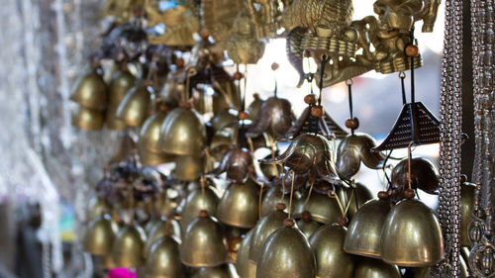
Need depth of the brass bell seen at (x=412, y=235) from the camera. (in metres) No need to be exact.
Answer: 0.61
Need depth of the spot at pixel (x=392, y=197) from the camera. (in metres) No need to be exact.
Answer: 0.66
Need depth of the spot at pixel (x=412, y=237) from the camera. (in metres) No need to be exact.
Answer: 0.61
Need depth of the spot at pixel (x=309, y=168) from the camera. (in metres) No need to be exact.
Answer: 0.66
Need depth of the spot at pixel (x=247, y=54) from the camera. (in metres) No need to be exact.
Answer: 0.79
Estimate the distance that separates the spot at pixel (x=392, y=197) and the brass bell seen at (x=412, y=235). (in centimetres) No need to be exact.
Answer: 6
